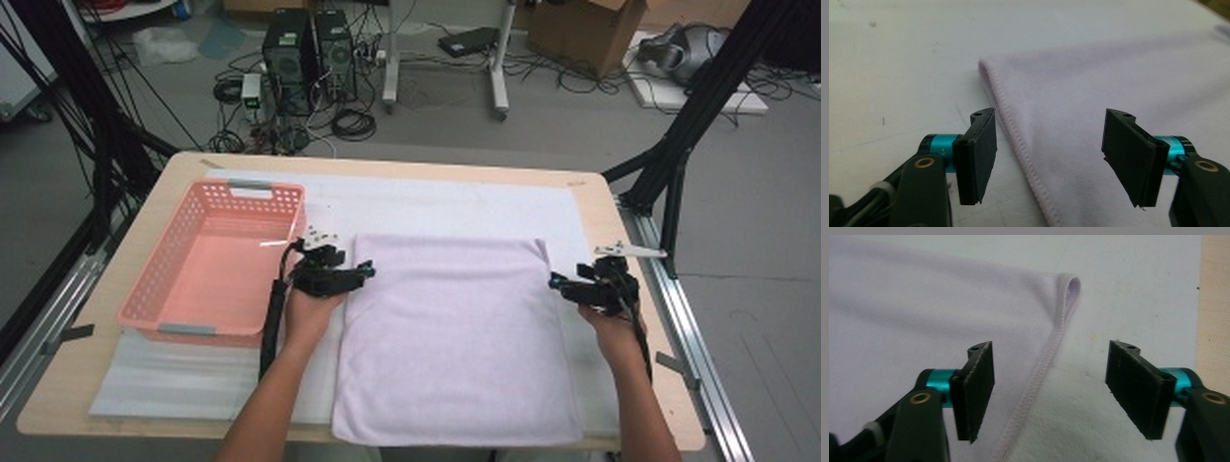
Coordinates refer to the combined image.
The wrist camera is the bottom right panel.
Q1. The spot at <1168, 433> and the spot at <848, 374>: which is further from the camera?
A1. the spot at <848, 374>

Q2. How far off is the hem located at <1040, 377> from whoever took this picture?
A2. approximately 143mm

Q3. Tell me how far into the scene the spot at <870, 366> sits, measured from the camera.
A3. approximately 163mm

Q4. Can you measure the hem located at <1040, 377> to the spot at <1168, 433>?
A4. approximately 82mm

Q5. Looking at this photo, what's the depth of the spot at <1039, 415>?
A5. approximately 129mm

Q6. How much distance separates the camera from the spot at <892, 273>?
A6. approximately 228mm

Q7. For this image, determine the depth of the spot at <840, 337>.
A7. approximately 185mm

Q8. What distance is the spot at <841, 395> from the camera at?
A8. approximately 152mm

